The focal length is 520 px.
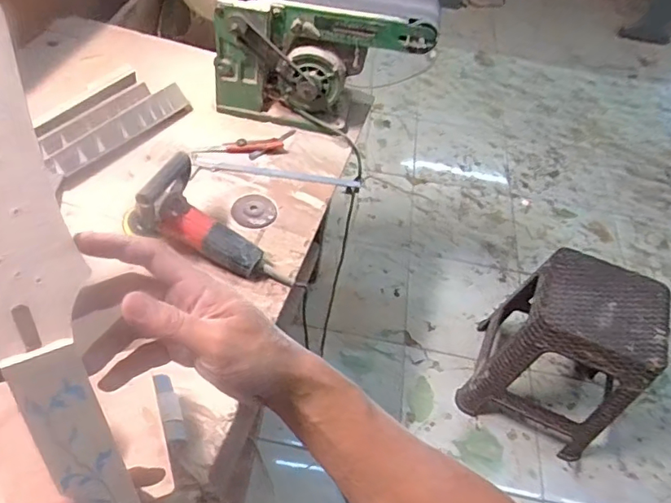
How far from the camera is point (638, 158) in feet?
7.709

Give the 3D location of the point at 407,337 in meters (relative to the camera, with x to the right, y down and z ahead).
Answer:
(0.222, 0.275, 1.682)

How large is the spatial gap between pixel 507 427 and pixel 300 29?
3.923 feet

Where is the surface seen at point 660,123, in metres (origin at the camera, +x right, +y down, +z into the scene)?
(1.363, -0.542, 2.416)

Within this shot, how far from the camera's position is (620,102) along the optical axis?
2.543 m

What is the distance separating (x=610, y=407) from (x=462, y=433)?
38.9cm

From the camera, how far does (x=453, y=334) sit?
5.710 ft

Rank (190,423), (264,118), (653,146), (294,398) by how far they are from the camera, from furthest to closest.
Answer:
1. (653,146)
2. (264,118)
3. (190,423)
4. (294,398)

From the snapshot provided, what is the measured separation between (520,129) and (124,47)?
5.733 ft

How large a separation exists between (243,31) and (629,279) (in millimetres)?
1069

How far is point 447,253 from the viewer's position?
6.334 feet

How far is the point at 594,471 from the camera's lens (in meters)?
1.498

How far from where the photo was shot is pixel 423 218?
2011 mm

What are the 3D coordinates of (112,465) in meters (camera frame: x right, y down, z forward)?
(-0.158, 0.152, 0.346)

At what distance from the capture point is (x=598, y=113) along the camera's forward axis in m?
2.551

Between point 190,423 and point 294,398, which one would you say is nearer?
point 294,398

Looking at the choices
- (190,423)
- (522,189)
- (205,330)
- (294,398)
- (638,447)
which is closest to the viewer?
(205,330)

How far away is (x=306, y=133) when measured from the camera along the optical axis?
45.95 inches

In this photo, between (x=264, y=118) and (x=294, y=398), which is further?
(x=264, y=118)

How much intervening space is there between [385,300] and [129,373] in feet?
4.923

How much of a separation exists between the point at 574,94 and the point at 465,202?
2.514 ft

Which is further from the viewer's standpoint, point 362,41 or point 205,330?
point 362,41

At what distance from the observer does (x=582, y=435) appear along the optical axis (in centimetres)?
140.2
